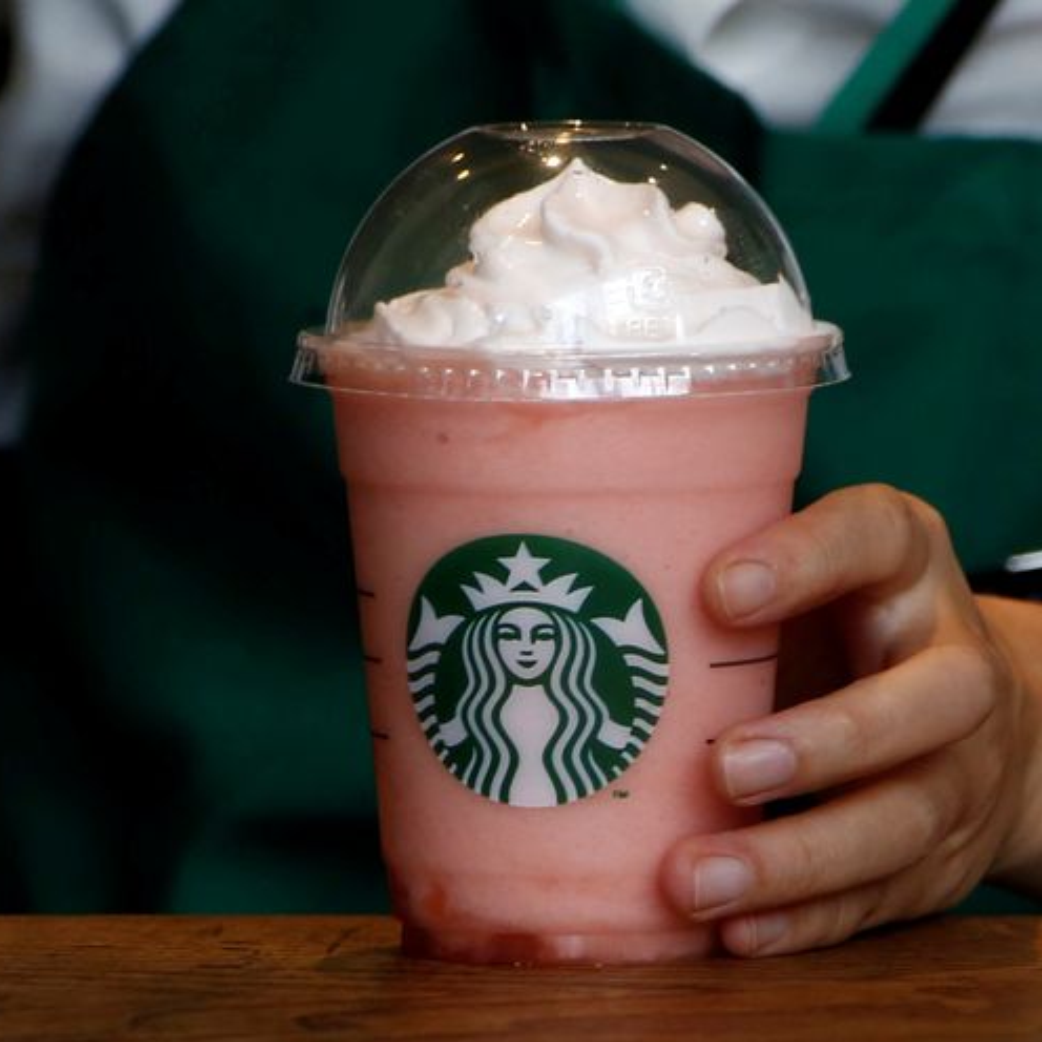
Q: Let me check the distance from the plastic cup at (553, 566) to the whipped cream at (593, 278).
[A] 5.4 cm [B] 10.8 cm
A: A
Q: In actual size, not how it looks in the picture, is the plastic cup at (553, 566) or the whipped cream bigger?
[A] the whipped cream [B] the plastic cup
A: B
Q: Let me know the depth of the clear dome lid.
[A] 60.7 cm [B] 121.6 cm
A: A
